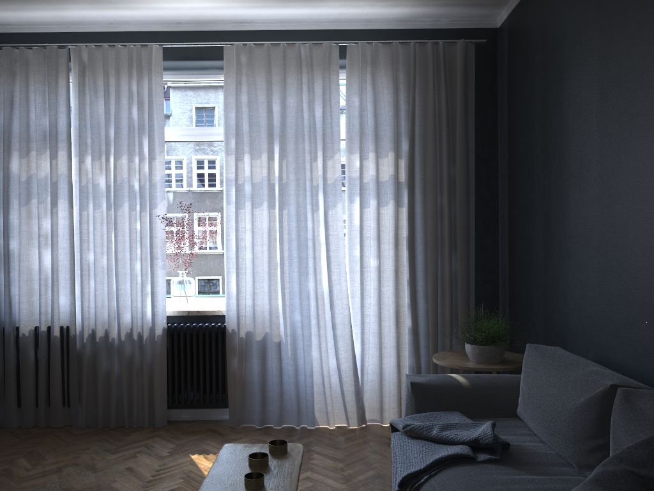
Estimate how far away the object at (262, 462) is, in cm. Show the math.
Endpoints: (282, 439), (246, 489)
Actual size ≈ 21.1 cm
Size in the image = √((282 - 246)² + (489 - 439)²) = 62 px
Focal length ≈ 570 px
Depth = focal length × actual size / size in the image = 570 × 21.1 / 62 = 194.0 cm
